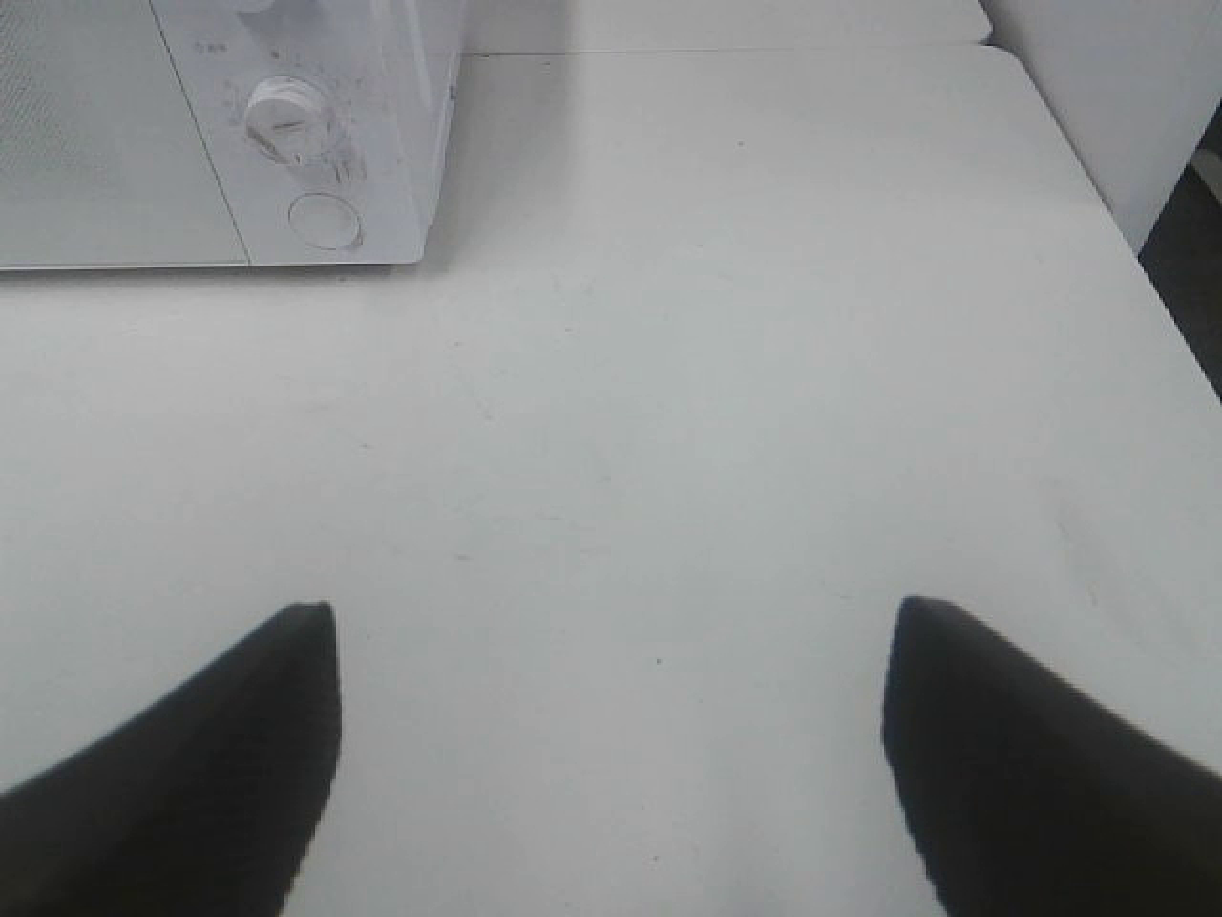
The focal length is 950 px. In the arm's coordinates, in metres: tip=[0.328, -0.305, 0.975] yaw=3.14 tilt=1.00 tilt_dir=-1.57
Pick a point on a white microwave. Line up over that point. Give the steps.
White microwave: pixel (180, 132)
Spot straight below the gripper: below the image
Offset right in the image ≈ -0.196 m
Offset up in the image ≈ 0.336 m
Image right, in the arm's axes = (cos(yaw), sin(yaw)) = (cos(3.14), sin(3.14)) = (-1.000, 0.002)
Image up, in the arm's axes = (-sin(yaw), cos(yaw)) = (-0.002, -1.000)
Move = offset right * image right + offset up * image up = -0.196 * (-1.000, 0.002) + 0.336 * (-0.002, -1.000) = (0.195, -0.336) m
Goal = tip + move = (0.328, -0.305) + (0.195, -0.336) = (0.523, -0.641) m
Length of the move = sqrt(0.195^2 + (-0.336)^2) = 0.388 m
Lined up before the move (within 0.02 m)? 0.388 >= 0.02, so no
